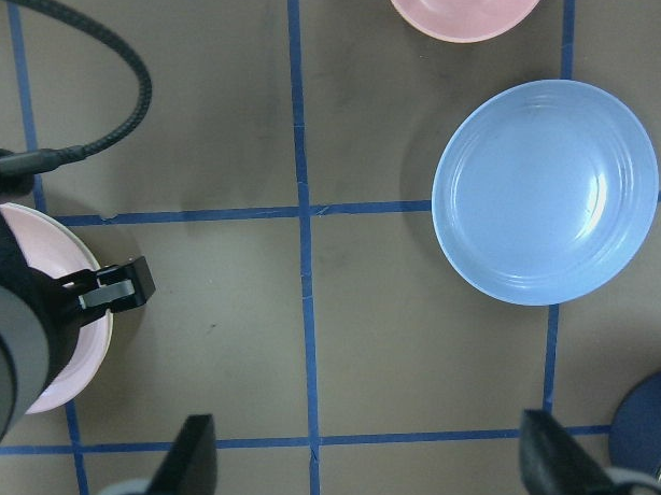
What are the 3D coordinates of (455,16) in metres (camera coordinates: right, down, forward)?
(0.104, -0.192, 0.415)

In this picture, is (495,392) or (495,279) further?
(495,392)

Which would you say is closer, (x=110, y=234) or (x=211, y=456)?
(x=211, y=456)

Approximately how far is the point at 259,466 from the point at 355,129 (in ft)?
1.166

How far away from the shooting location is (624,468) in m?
0.483

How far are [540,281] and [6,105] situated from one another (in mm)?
513

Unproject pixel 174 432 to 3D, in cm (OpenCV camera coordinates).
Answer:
(-16.0, 18.9, 51.4)

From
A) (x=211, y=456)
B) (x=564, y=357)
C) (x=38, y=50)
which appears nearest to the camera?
(x=211, y=456)

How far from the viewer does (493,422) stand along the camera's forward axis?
1.682 feet

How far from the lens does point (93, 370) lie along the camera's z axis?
46.8 centimetres

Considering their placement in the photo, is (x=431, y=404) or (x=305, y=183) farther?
(x=431, y=404)

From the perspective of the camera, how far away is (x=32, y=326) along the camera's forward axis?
200 millimetres

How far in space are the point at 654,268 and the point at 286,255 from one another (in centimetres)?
35.1

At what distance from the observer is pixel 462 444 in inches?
20.38

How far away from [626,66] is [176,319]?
47.4 centimetres

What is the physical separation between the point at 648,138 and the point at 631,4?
4.61 inches

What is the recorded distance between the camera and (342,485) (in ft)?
1.731

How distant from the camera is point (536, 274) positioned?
0.469m

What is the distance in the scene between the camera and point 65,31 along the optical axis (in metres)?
0.433

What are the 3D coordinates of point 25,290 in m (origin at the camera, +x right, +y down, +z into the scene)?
(-0.134, 0.019, 0.218)

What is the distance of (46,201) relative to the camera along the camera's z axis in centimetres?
46.4

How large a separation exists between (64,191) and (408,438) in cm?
41.5

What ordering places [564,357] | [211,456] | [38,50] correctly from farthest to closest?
[564,357]
[38,50]
[211,456]
